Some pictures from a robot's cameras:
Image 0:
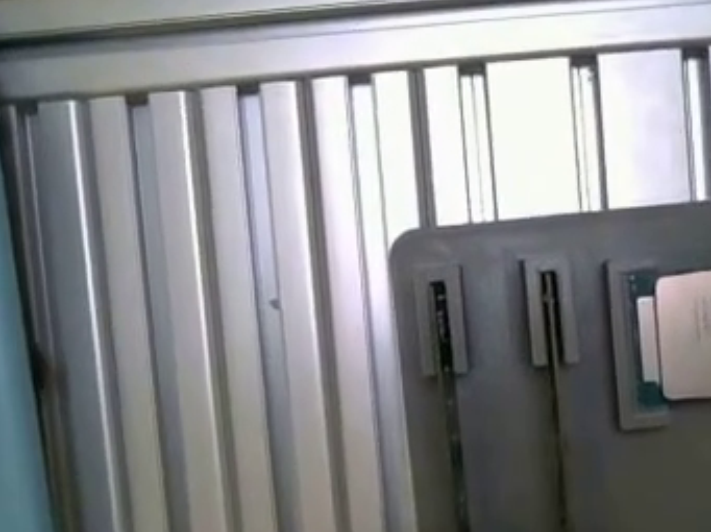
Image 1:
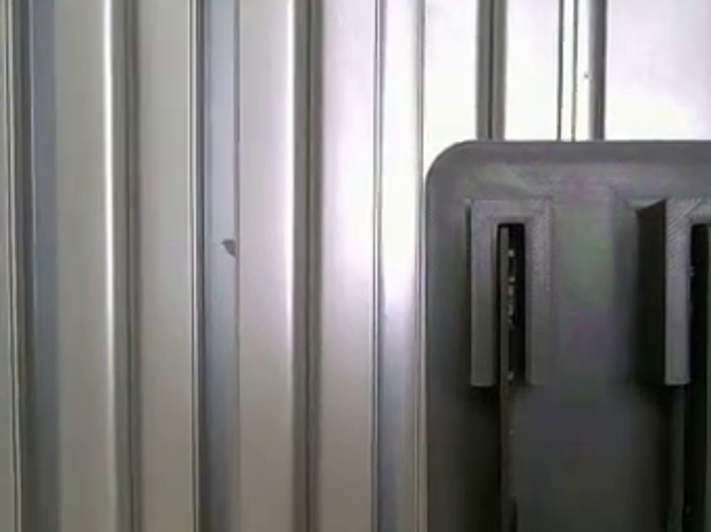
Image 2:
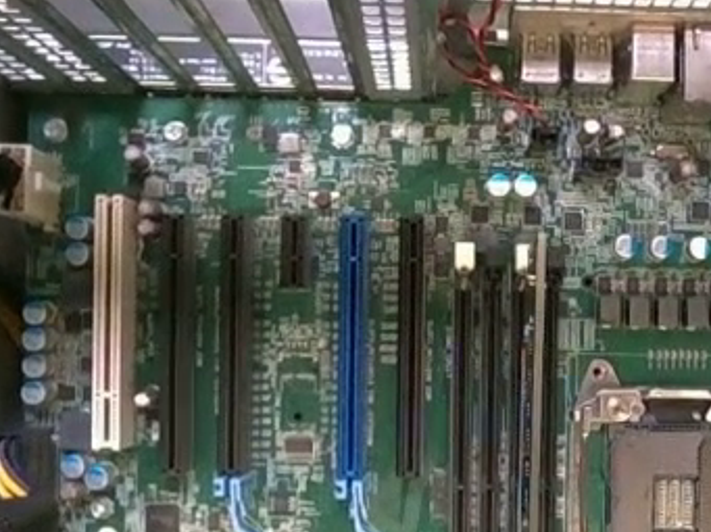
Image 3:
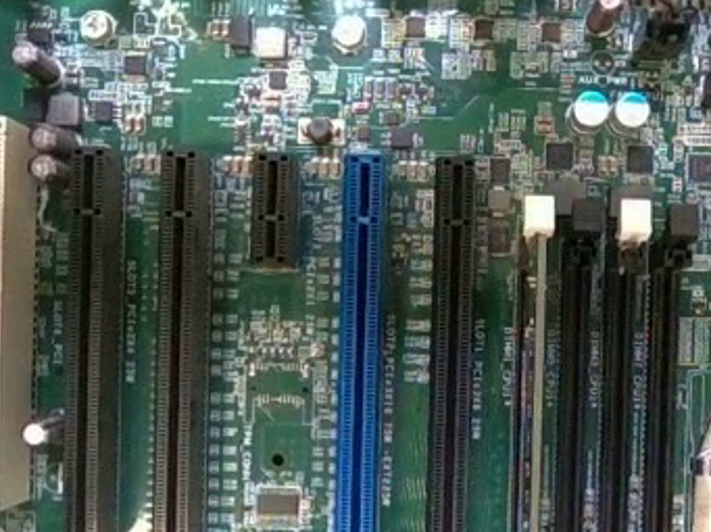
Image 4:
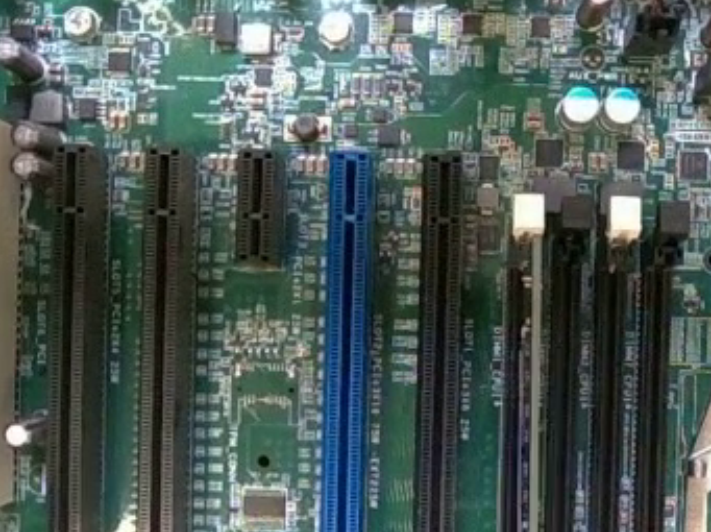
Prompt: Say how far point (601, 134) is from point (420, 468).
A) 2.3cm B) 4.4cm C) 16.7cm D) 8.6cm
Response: D

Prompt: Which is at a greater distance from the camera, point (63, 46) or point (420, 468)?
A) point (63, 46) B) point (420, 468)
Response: A

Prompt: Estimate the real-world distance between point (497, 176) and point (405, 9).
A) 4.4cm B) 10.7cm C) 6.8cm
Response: A

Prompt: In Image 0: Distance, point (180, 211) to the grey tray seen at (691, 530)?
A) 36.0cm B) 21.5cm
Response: B

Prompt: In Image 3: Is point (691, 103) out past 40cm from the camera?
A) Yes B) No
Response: B

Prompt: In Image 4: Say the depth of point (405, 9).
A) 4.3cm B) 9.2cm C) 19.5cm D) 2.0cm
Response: C

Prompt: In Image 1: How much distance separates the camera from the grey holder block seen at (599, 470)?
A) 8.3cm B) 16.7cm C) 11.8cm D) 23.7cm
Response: B

